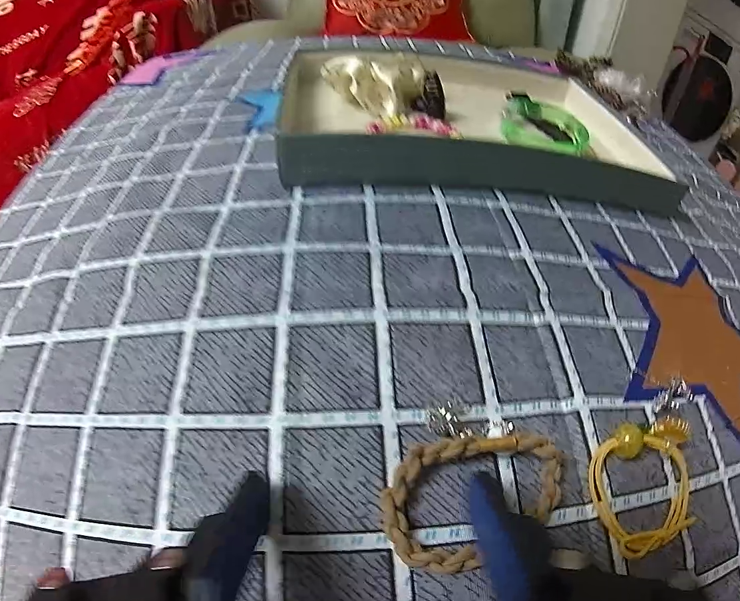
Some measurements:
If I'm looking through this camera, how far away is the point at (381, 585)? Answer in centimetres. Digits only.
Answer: 10.1
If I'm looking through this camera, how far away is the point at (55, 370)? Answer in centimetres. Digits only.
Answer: 14.2
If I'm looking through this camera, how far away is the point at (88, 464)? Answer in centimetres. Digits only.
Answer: 11.8
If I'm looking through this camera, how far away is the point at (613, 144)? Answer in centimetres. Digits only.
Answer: 32.0
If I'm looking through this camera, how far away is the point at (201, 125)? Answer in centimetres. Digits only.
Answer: 29.3
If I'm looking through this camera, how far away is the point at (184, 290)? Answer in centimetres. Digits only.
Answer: 17.3
